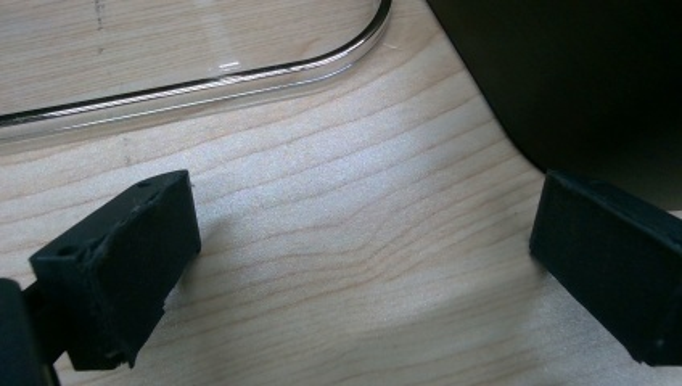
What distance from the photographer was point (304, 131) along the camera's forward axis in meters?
0.111

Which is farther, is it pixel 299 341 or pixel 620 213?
pixel 299 341

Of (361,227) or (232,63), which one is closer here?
(361,227)

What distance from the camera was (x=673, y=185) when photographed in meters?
0.085

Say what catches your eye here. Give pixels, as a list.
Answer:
- clear lid [192,79]

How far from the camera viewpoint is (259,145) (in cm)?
10.9

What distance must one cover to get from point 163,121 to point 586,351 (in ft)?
0.450

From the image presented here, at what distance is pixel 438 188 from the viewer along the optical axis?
0.105 metres

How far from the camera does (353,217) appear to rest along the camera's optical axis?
10.1 cm

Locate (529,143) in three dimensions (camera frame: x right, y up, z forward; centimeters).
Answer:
(5.7, 1.5, 10.5)

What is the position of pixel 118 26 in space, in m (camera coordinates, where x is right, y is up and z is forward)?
(-0.081, 0.060, 0.125)

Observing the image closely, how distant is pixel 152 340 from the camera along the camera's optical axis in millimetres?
87

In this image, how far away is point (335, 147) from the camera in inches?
4.30

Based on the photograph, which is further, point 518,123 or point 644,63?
point 518,123

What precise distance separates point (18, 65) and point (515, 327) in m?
0.175

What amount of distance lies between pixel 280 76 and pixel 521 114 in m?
0.075

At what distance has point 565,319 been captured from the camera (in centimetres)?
9.2
